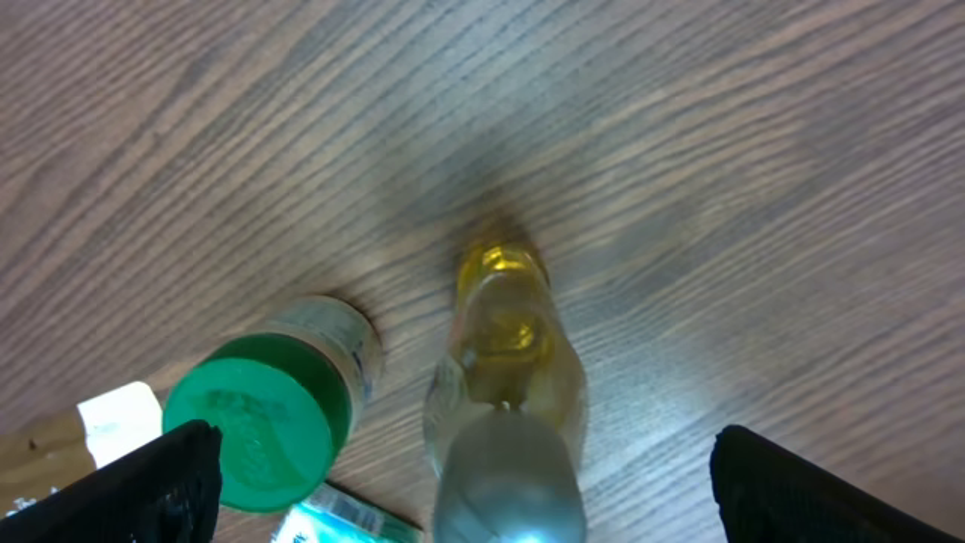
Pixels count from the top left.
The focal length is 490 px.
Prompt: To grab the round green lid, do I steer left or right?
Response: left

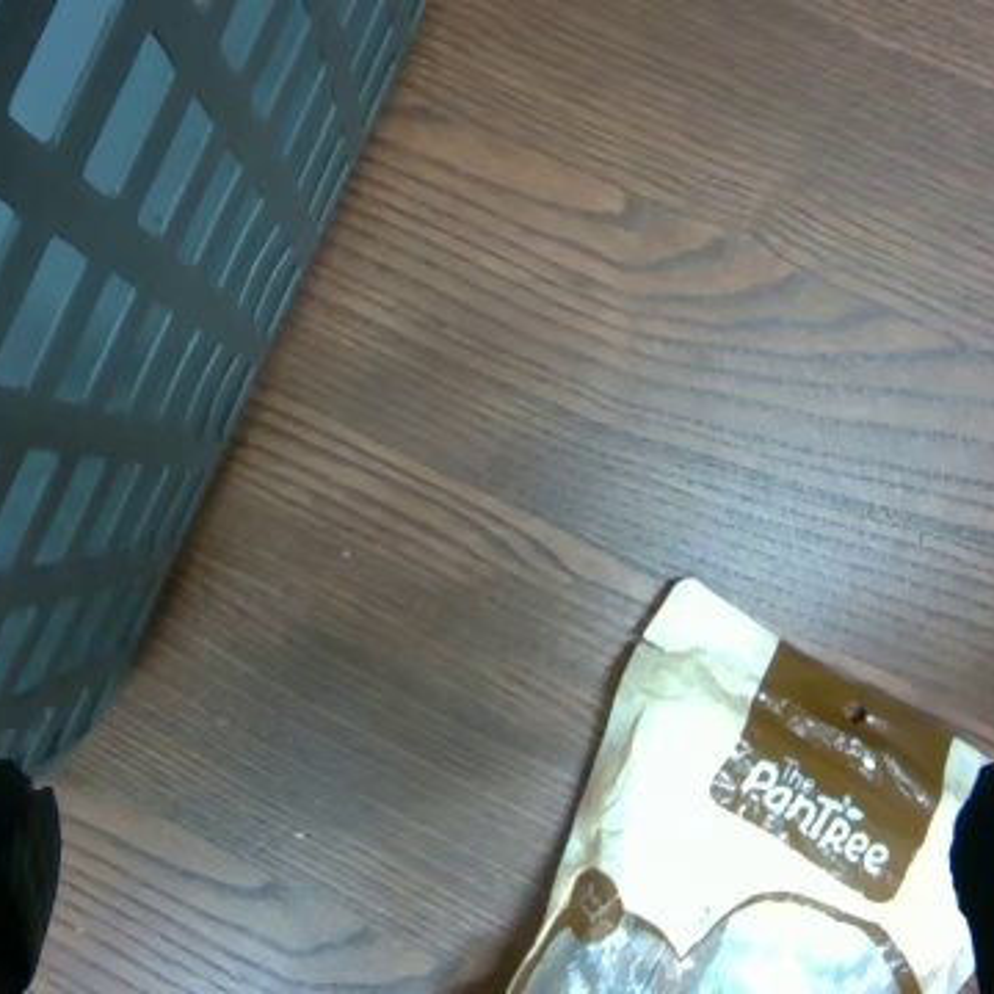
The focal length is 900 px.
Prompt: To grab the snack bag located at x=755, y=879, do I steer left or right?
Response: right

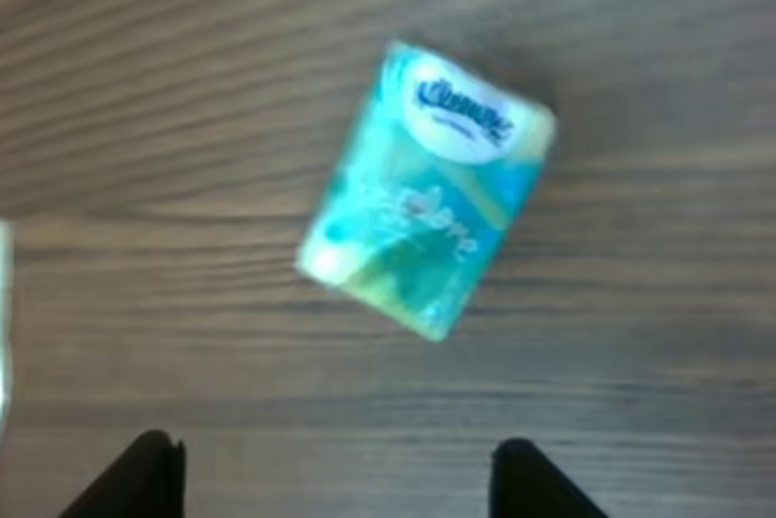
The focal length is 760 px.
Prompt: To grab the teal plastic Kleenex tissue pack located at x=444, y=154, do I steer left or right?
Response: right

